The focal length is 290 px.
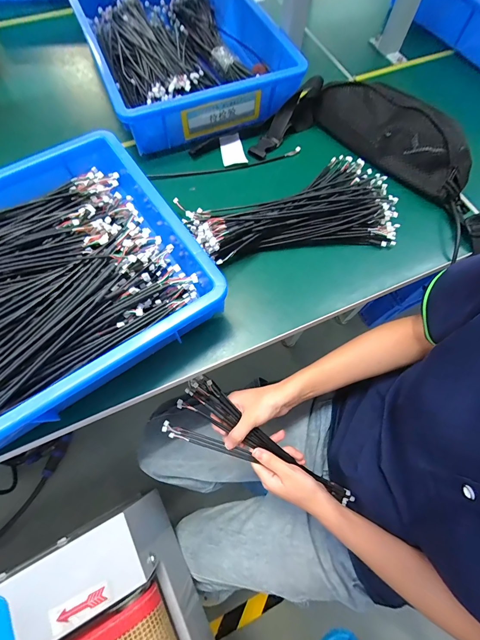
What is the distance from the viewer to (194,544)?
0.517m

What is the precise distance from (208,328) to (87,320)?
133mm

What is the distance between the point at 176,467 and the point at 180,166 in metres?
0.495

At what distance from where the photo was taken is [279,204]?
39.3 centimetres

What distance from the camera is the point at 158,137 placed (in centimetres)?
44.5

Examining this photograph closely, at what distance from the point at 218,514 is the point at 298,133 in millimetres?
701

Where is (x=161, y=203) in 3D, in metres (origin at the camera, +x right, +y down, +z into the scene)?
(-0.090, -0.134, 0.337)

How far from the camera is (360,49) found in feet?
2.173

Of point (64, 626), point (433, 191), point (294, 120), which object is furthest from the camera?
point (294, 120)

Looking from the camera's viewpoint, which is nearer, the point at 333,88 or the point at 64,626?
the point at 64,626

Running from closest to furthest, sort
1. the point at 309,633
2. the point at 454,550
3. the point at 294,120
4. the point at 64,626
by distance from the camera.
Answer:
the point at 454,550, the point at 64,626, the point at 294,120, the point at 309,633

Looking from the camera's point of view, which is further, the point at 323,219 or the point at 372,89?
the point at 372,89

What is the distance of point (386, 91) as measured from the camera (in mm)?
451

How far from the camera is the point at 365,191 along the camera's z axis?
42.1 centimetres

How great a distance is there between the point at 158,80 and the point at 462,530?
2.246 ft

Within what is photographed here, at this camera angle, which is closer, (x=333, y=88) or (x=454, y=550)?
(x=454, y=550)

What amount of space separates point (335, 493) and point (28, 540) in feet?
3.041

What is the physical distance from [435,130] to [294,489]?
530mm

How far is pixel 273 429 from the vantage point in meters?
0.495

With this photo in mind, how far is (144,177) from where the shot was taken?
0.350 m

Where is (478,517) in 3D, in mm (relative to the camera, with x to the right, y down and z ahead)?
(207, 172, 254)

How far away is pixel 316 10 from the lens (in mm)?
760

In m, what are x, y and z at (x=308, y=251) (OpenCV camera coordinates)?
(0.097, -0.097, 0.412)
